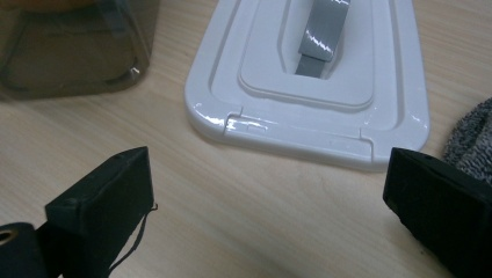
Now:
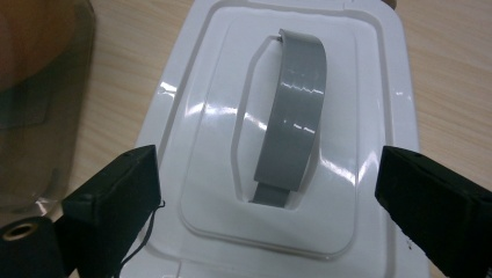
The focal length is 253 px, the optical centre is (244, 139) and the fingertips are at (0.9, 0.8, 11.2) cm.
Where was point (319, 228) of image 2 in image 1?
[346, 91]
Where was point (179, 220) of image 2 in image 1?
[238, 85]
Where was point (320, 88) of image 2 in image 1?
out of view
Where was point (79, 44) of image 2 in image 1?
out of view
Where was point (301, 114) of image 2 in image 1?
out of view
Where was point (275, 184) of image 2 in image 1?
[314, 56]
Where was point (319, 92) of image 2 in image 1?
out of view
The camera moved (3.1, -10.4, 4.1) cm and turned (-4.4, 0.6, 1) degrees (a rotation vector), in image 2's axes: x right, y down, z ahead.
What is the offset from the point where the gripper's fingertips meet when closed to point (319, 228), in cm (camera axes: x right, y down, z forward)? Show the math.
Match in image 1: (346, 91)
Lens distortion: small
Without the rotation = (346, 91) rotated by (4.4, -0.6, -1) degrees = (344, 69)
Disparity in y = 69 - 228 = -159 px
Pixels from centre = 69 - 139 = -70 px
Depth = (focal length × move down - pixels from centre × move ahead) / disparity = (253 × (-10.4) - (-70) × 4.1) / (-159) = (-2631.2 - (-287)) / (-159) = -2344.2 / (-159) = 14.7 cm
Right of the camera = (x - centre x) × depth / focal length = (319 - 244) × 14.7 / 253 = 4.4 cm
Down from the camera = (y - centre y) × depth / focal length = (228 - 139) × 14.7 / 253 = 5.2 cm
From the fingertips = (right, down, depth) - fingertips = (4.4, 5.2, 14.7) - (0.9, 0.8, 11.2) = (3.5, 4.4, 3.5) cm
Between the fingers? no
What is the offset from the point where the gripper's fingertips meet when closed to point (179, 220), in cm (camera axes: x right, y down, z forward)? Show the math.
Match in image 1: (238, 85)
Lens distortion: small
Without the rotation = (238, 85) rotated by (4.4, -0.6, -1) degrees = (234, 64)
Disparity in y = 64 - 220 = -156 px
Pixels from centre = 64 - 139 = -75 px
Depth = (focal length × move down - pixels from centre × move ahead) / disparity = (253 × (-10.4) - (-75) × 4.1) / (-156) = (-2631.2 - (-307.5)) / (-156) = -2323.7 / (-156) = 14.9 cm
Right of the camera = (x - centre x) × depth / focal length = (179 - 244) × 14.9 / 253 = -3.8 cm
Down from the camera = (y - centre y) × depth / focal length = (220 - 139) × 14.9 / 253 = 4.8 cm
From the fingertips = (right, down, depth) - fingertips = (-3.8, 4.8, 14.9) - (0.9, 0.8, 11.2) = (-4.7, 4.0, 3.7) cm
Between the fingers? no
